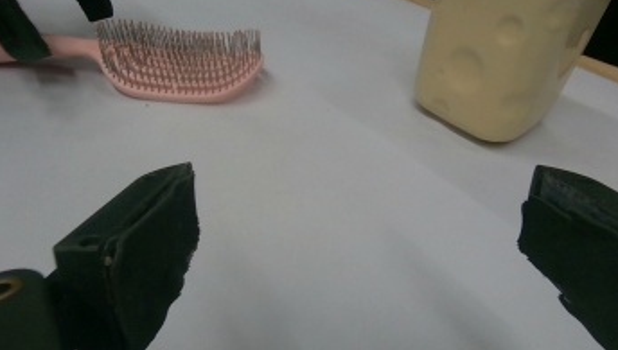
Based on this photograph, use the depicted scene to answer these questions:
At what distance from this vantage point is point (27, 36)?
0.807 feet

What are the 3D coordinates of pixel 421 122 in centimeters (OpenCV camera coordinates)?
(8.2, -3.8, 28.1)

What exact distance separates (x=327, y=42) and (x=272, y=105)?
12.8 centimetres

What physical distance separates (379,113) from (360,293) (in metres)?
0.151

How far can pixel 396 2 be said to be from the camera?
48.1 cm

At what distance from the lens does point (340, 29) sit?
403mm

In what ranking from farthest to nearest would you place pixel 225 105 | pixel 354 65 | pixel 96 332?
1. pixel 354 65
2. pixel 225 105
3. pixel 96 332

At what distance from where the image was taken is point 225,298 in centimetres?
17.0

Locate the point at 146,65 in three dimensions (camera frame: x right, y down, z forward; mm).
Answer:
(-120, -81, 289)

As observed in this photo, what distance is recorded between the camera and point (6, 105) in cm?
26.8

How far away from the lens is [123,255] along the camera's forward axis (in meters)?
0.061

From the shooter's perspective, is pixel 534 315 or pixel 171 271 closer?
pixel 171 271

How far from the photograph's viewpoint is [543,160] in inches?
10.06

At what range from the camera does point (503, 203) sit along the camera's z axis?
0.222m

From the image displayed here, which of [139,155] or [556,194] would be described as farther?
[139,155]

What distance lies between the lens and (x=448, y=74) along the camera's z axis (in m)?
0.253

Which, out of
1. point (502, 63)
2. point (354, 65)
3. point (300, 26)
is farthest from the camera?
point (300, 26)

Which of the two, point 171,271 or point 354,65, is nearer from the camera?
point 171,271

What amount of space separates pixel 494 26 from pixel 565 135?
4.63 inches

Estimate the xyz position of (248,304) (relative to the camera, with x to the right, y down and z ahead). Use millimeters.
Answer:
(-25, 55, 169)

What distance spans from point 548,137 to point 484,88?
79 millimetres

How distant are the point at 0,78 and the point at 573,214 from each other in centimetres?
36.6

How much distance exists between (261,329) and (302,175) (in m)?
0.096
